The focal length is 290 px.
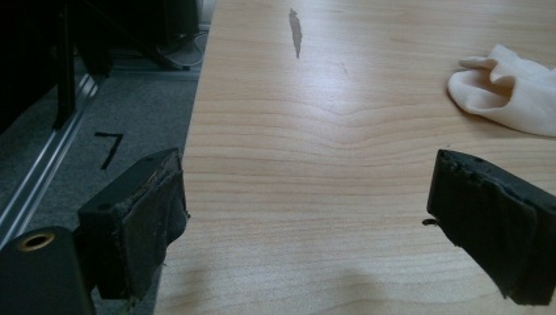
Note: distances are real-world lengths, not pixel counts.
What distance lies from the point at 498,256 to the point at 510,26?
349mm

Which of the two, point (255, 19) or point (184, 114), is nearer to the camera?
point (255, 19)

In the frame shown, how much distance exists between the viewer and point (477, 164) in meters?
0.080

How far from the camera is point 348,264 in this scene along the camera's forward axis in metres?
0.118

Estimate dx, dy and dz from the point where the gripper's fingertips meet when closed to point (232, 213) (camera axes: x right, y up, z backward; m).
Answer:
(-0.030, -0.018, -0.015)

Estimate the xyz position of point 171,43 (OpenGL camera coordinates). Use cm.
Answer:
(-52.2, 55.4, -138.0)

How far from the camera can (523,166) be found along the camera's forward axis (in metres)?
0.166

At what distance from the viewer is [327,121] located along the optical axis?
17.5 centimetres

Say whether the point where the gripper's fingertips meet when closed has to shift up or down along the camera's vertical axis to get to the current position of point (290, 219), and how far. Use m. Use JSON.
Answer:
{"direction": "down", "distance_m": 0.021}

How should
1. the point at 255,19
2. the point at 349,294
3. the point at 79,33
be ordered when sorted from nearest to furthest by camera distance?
the point at 349,294, the point at 255,19, the point at 79,33

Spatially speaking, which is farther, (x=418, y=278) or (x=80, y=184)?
(x=80, y=184)

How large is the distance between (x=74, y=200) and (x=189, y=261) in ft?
3.102

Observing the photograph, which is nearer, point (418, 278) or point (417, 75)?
point (418, 278)

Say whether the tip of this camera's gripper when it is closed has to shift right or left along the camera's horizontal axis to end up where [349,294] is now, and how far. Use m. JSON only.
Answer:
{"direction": "right", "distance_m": 0.018}

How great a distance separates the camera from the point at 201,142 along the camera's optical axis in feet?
0.505

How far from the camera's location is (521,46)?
0.275m

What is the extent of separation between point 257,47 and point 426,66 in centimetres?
13.8

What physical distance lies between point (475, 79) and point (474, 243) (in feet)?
0.591

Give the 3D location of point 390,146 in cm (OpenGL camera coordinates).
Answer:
(6.5, 0.7, -16.6)

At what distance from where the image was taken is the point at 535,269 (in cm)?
6.2

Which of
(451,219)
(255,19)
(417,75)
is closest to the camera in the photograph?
(451,219)

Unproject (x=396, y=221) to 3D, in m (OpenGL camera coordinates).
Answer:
(0.056, -0.030, -0.134)

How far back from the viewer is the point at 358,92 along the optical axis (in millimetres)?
198

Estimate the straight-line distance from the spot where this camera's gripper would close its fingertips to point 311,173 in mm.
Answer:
34

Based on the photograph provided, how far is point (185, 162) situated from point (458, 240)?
119 mm

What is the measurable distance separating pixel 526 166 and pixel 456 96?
61 millimetres

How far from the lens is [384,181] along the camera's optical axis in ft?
0.486
